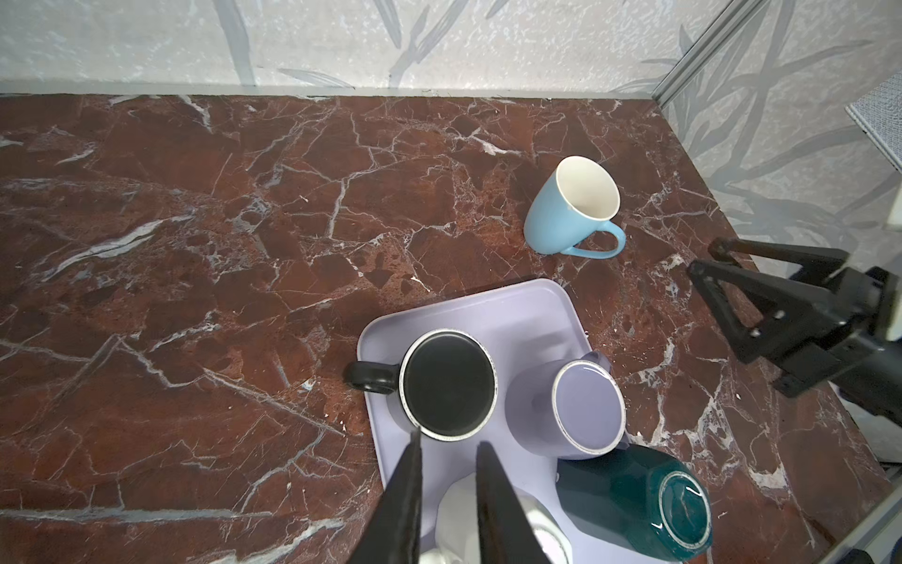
Q1. Figure out whether the light blue mug lies left or right of the hand.
A1. right

Q2. Please say if the teal handle is on the left or right of the tool.
A2. right

